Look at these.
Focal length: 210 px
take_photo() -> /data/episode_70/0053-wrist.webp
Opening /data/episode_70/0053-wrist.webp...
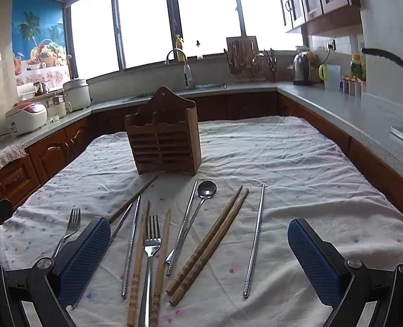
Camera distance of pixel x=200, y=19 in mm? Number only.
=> 1772
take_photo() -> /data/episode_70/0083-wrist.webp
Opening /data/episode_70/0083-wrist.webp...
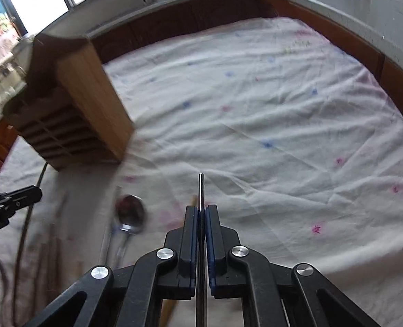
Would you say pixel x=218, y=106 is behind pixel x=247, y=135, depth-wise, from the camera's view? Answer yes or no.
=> yes
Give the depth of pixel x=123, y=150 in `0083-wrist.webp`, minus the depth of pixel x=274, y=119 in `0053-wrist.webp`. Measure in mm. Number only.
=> -449
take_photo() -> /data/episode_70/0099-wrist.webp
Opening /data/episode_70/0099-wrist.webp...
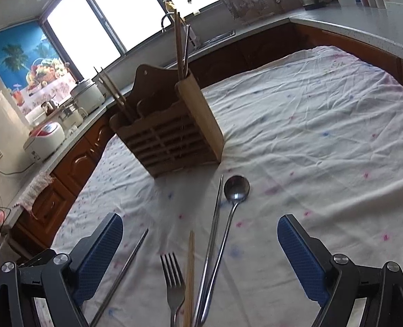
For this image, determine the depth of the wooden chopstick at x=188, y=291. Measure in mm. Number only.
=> 191
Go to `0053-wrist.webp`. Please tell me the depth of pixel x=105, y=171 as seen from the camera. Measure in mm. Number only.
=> 517
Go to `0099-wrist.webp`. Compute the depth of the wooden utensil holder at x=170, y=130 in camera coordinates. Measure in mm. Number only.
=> 316
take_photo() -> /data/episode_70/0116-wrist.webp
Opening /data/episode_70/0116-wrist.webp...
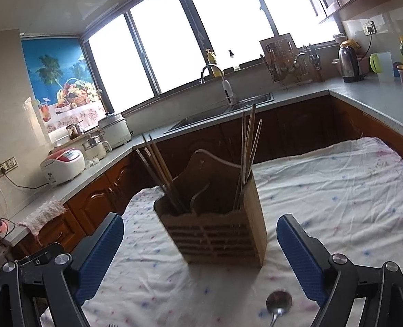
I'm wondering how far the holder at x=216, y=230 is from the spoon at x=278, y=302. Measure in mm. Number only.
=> 138
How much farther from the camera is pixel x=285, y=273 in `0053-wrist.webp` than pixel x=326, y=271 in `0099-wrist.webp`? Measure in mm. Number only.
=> 139
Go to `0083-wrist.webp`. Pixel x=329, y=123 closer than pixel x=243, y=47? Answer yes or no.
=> yes
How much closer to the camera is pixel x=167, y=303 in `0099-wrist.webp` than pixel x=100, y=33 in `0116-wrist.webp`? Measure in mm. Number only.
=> 1768
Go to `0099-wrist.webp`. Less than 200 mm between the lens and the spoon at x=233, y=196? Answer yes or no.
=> no
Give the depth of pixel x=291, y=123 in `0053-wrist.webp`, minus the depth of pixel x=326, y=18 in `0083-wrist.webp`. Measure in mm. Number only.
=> 301
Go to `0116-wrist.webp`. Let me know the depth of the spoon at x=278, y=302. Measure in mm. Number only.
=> 216
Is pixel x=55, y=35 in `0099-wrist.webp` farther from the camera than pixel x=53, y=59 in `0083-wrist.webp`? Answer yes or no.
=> yes
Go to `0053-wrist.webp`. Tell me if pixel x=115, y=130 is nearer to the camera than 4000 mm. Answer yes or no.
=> yes
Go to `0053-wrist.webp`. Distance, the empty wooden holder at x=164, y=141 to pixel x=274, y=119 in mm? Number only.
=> 435
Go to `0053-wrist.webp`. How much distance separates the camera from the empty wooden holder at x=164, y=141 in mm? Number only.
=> 439
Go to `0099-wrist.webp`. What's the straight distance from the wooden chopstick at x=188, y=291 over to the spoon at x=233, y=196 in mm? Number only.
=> 126
